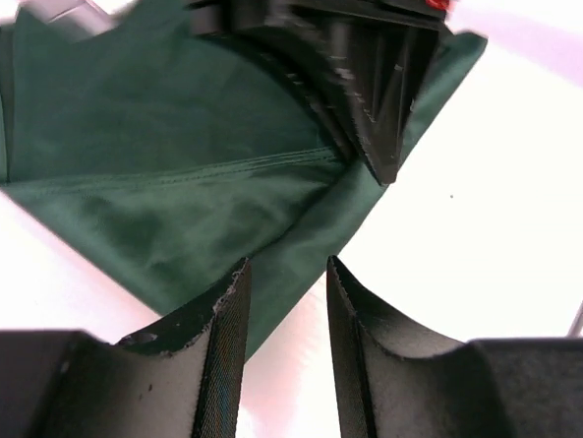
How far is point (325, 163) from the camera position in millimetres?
227

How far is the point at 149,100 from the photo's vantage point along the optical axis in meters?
0.233

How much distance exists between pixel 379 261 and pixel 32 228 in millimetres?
193

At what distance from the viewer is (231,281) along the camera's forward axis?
0.122 metres

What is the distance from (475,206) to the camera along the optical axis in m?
0.225

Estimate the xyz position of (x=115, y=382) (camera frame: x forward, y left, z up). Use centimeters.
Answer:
(4.5, 2.1, -1.9)

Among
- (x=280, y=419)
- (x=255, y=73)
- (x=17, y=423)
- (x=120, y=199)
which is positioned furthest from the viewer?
(x=255, y=73)

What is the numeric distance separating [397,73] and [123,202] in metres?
0.158

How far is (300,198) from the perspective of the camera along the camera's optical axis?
221 millimetres

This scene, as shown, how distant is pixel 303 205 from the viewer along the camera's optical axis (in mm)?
220

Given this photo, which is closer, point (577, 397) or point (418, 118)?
point (577, 397)

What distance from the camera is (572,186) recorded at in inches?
9.10

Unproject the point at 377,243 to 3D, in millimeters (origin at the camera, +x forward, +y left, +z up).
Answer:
(217, -48, -14)

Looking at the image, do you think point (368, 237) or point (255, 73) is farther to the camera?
point (255, 73)

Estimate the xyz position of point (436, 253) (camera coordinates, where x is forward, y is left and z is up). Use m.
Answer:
(0.217, -0.081, -0.019)

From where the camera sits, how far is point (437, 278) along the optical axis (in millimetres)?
213

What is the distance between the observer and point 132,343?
7.5cm

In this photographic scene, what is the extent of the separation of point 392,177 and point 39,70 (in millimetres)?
224

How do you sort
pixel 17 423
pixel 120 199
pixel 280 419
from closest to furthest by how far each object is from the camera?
pixel 17 423
pixel 280 419
pixel 120 199

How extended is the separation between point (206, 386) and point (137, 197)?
0.162 m

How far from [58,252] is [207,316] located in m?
0.157

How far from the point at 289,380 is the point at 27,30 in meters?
0.267
